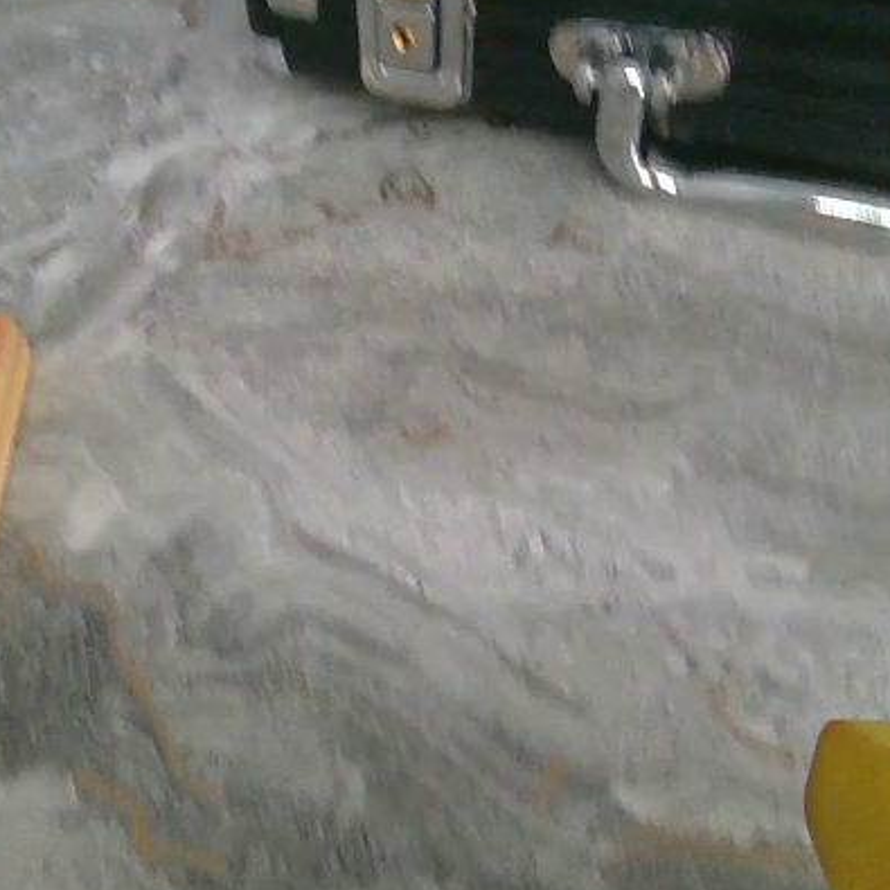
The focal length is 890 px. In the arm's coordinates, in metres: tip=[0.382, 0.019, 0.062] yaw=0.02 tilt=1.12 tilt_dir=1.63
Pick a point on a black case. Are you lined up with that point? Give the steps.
Black case: at (882, 32)
Where the gripper would land if lowered vertically: (381, 876)
Gap right in the picture ≈ 0.098 m
Gap up in the picture ≈ 0.129 m
Picture right, in the arm's axes = (cos(yaw), sin(yaw)) = (cos(0.02), sin(0.02)) = (1.000, 0.020)
Picture up, in the arm's axes = (-sin(yaw), cos(yaw)) = (-0.020, 1.000)
Move = gap right * picture right + gap up * picture up = 0.098 * (1.000, 0.020) + 0.129 * (-0.020, 1.000) = (0.095, 0.131) m
Goal = tip + move = (0.382, 0.019) + (0.095, 0.131) = (0.477, 0.150) m
Length of the move = sqrt(0.095^2 + 0.131^2) = 0.162 m
Lined up (within 0.02 m)? 0.162 >= 0.02, so no
